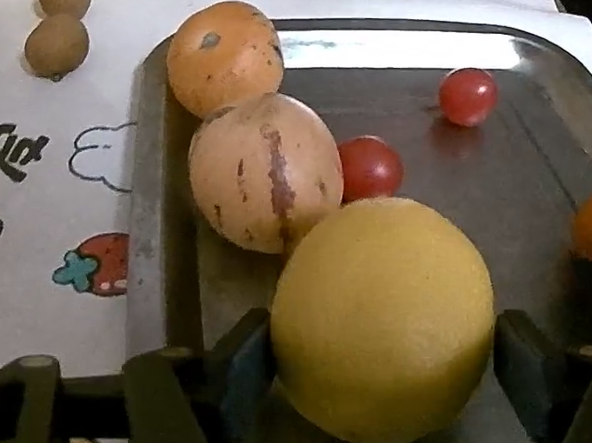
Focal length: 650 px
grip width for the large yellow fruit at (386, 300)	2 inches
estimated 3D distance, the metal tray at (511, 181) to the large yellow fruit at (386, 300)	5 inches
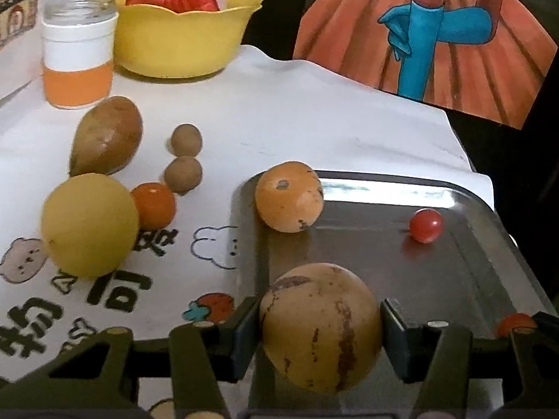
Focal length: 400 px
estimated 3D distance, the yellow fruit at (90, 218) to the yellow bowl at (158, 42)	11 inches
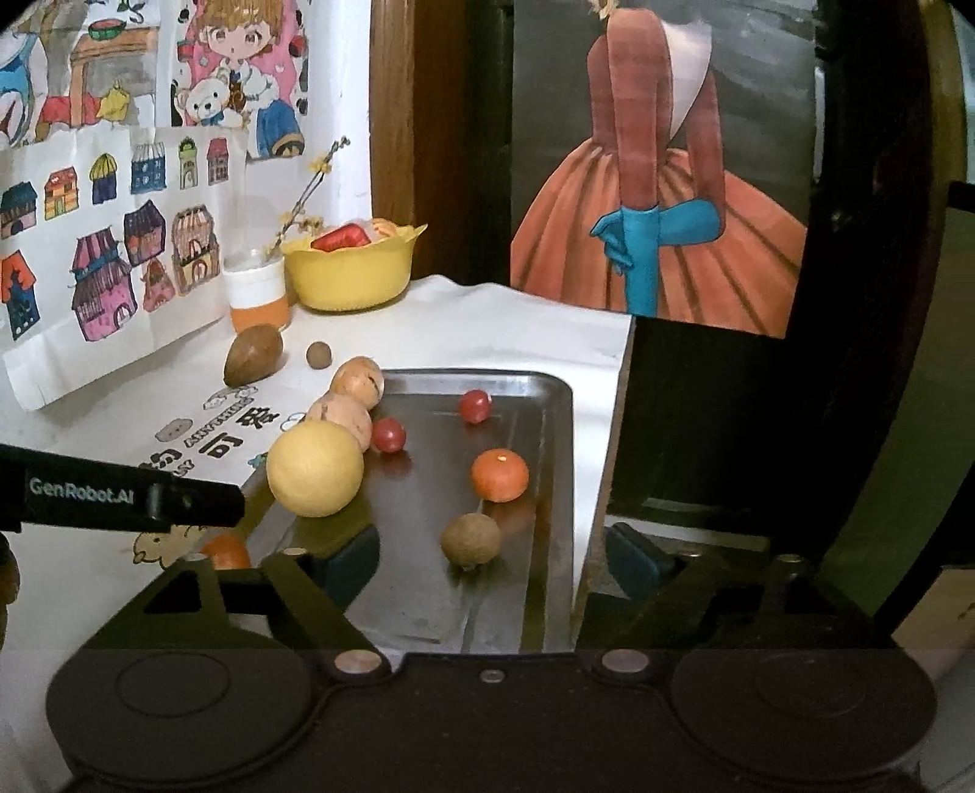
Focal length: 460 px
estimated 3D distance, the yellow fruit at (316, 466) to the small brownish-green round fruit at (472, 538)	4 inches
